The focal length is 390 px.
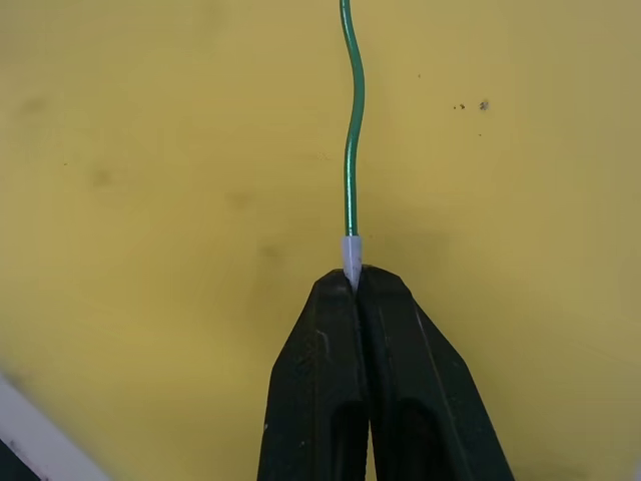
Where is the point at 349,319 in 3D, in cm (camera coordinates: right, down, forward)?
(0.5, 1.6, 7.3)

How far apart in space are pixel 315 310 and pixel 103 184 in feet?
0.31

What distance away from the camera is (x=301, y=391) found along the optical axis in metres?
0.06

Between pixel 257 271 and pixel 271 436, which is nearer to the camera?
pixel 271 436

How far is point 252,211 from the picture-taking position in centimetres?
12.5

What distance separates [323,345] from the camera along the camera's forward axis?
0.221ft

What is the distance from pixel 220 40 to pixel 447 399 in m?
0.14

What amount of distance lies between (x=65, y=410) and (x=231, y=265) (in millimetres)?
65

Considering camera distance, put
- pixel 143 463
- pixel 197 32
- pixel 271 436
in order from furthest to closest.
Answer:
pixel 197 32
pixel 143 463
pixel 271 436

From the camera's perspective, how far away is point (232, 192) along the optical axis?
127 millimetres

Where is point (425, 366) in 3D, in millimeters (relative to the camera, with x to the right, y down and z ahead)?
(17, 22, 65)

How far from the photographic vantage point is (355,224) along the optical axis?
10.4 cm

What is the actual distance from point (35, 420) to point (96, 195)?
7.0 centimetres

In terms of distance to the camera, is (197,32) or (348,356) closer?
(348,356)

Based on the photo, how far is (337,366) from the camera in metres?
0.06

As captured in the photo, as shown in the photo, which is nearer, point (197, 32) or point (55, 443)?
point (55, 443)

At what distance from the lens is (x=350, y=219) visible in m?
0.10

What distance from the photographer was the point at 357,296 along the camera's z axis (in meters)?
0.09

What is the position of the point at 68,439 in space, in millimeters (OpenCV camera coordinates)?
(-74, 59, 111)

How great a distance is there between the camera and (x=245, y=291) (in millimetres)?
119

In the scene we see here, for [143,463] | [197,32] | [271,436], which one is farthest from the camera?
[197,32]
